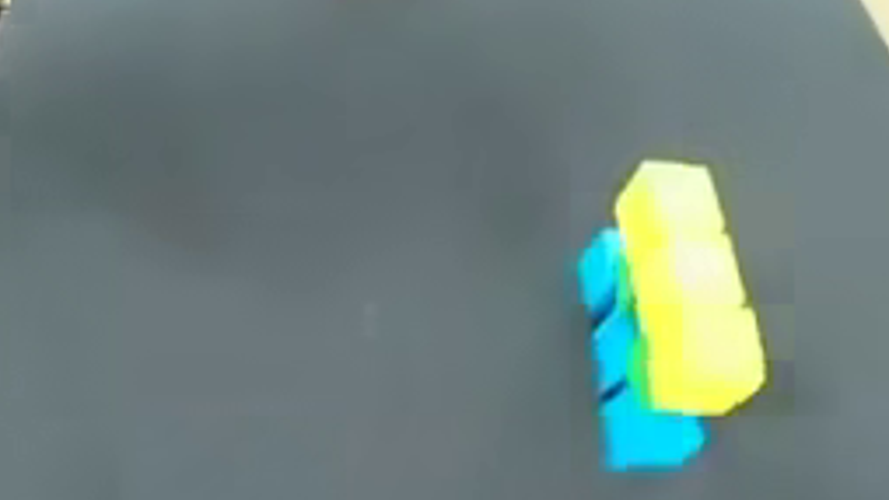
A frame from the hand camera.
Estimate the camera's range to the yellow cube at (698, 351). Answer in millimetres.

Maybe 253 millimetres.

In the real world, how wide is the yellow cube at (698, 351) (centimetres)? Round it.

Just about 4 centimetres.

